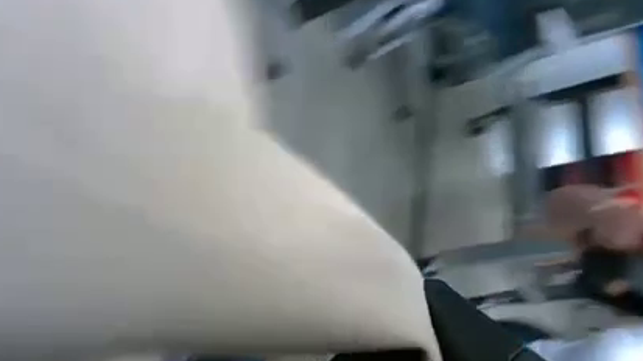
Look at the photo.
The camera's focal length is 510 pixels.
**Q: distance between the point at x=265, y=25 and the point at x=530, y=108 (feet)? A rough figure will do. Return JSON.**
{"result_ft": 5}

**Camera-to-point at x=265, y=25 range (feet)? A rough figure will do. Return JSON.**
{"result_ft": 6}

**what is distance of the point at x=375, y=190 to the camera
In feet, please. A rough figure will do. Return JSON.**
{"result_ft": 7}

